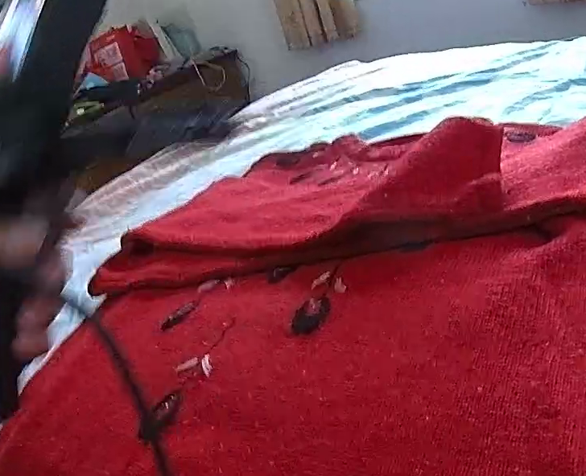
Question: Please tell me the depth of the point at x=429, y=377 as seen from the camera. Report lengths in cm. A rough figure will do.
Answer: approx. 16 cm

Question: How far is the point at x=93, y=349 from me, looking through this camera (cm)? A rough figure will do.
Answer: approx. 28 cm

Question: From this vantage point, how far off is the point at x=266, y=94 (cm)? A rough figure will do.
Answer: approx. 247 cm

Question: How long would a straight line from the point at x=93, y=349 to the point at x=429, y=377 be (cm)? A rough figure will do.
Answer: approx. 21 cm

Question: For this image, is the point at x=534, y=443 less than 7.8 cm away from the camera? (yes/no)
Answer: no

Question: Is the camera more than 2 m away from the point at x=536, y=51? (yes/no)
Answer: no

